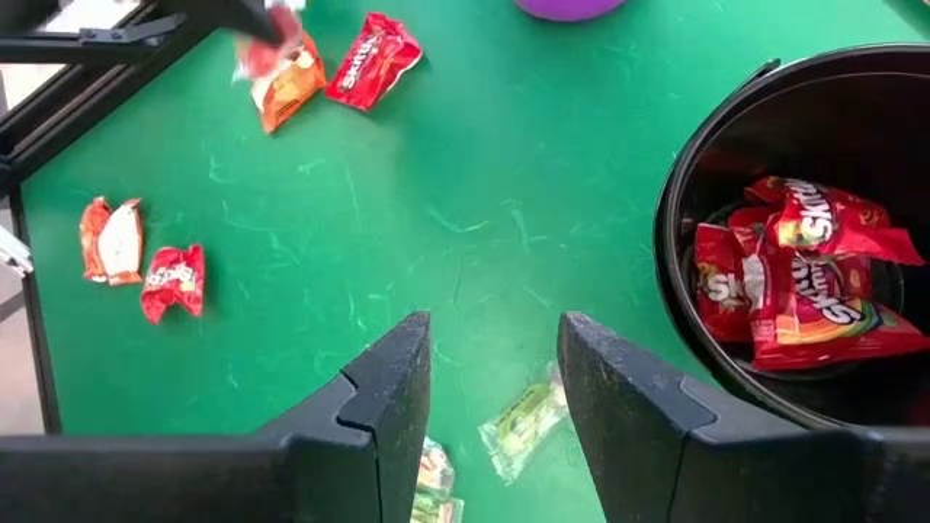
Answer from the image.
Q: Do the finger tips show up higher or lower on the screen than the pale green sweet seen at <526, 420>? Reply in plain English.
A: The finger tips are higher in the picture.
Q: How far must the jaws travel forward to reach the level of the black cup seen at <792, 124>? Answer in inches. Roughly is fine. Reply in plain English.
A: Along the gripper's pointing direction, the black cup seen at <792, 124> lies ahead of the fingertips by 5 inches.
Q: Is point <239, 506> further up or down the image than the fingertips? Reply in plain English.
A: In the image, point <239, 506> appears further down.
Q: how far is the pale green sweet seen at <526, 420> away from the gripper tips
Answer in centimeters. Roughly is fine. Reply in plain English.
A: The pale green sweet seen at <526, 420> is located 20 centimeters from the end effector's fingertips.
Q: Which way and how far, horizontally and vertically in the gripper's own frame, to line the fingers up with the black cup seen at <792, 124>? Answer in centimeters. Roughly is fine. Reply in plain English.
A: The alignment correction needed for the black cup seen at <792, 124> in the gripper's own frame is 14 centimeters right and 4 centimeters up.
